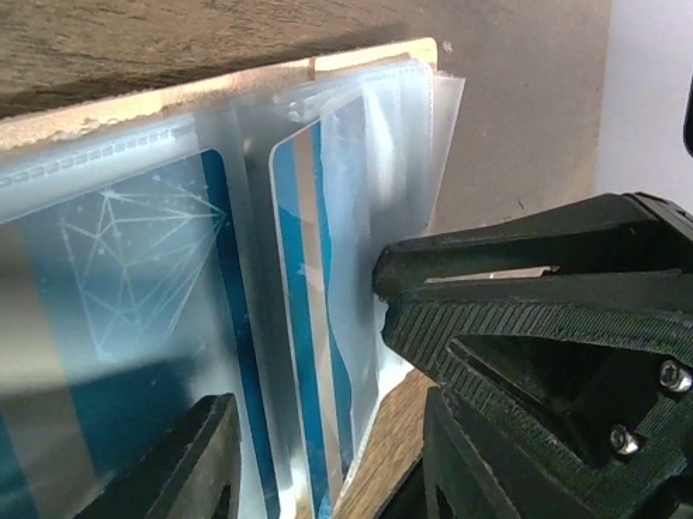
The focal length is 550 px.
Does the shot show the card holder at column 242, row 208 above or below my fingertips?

above

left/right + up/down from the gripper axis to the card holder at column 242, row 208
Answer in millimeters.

left by 17 mm / up by 32 mm

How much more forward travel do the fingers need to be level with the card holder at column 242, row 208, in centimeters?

approx. 2.2 cm

